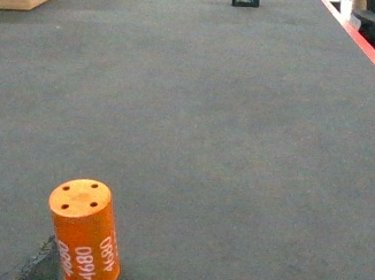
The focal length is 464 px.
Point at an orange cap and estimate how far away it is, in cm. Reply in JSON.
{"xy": [84, 236], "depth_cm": 33.0}
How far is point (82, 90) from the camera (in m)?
0.725
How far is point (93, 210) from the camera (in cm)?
32.6
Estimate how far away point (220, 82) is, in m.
0.771
